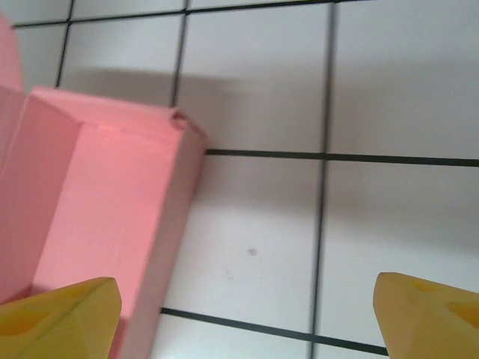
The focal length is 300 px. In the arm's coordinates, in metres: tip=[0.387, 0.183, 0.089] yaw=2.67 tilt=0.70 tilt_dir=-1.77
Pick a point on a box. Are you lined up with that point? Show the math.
Box: pixel (112, 217)
Where the gripper would land, going straight down: (276, 269)
Offset right in the picture ≈ -0.109 m
Offset up in the picture ≈ 0.034 m
Picture right, in the arm's axes = (cos(yaw), sin(yaw)) = (cos(2.67), sin(2.67)) = (-0.891, 0.454)
Picture up, in the arm's axes = (-sin(yaw), cos(yaw)) = (-0.454, -0.891)
Move = offset right × picture right + offset up × picture up = -0.109 × (-0.891, 0.454) + 0.034 × (-0.454, -0.891) = (0.082, -0.080) m
Target = tip + move = (0.387, 0.183) + (0.082, -0.080) = (0.469, 0.103) m
Distance to move = √(0.082² + (-0.080)²) = 0.115 m
Lined up (within 0.02 m)? 0.115 ≥ 0.02, so no
